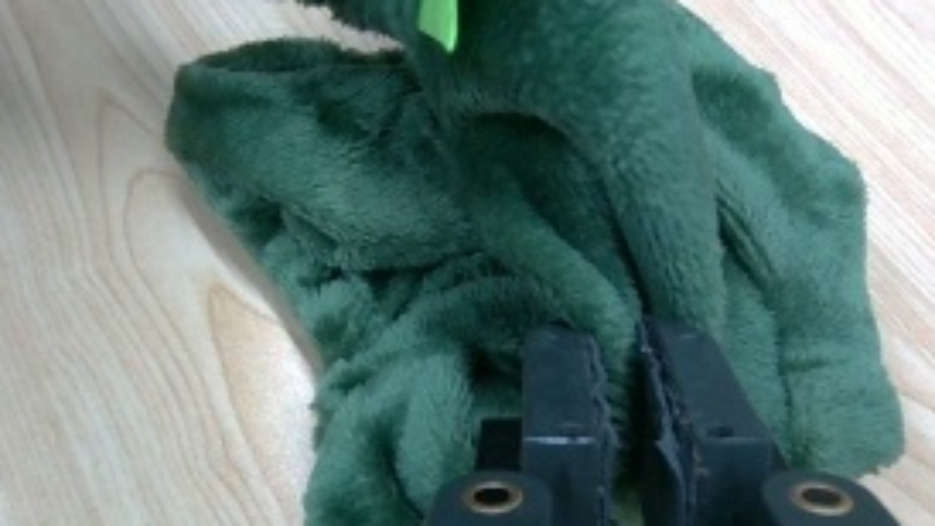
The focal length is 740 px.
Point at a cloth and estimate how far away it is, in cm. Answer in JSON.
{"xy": [564, 172], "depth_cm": 10.3}
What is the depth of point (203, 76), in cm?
16.2
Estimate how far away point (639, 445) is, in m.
0.095
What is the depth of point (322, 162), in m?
0.157
